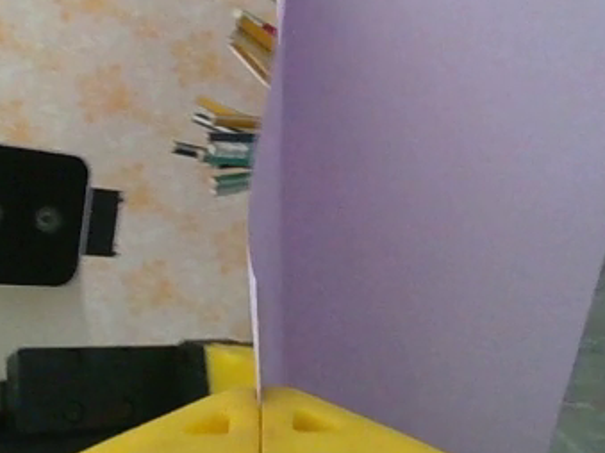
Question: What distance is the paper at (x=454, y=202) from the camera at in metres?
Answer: 0.120 metres

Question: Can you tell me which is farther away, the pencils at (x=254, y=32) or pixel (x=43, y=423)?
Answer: the pencils at (x=254, y=32)

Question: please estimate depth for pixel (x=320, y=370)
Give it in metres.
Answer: 0.121 metres

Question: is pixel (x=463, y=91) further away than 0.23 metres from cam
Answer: no

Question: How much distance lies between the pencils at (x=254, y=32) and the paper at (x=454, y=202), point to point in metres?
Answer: 0.291 metres

